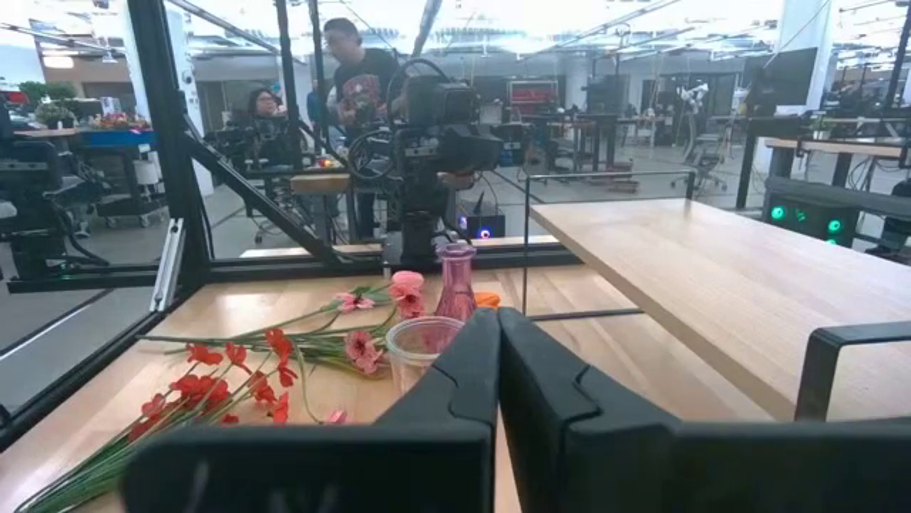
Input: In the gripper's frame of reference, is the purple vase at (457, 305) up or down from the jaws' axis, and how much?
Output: Go 11.9 centimetres down.
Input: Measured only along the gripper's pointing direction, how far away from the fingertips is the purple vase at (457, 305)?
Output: It's 25.2 centimetres.
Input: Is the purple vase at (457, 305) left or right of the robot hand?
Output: Left!
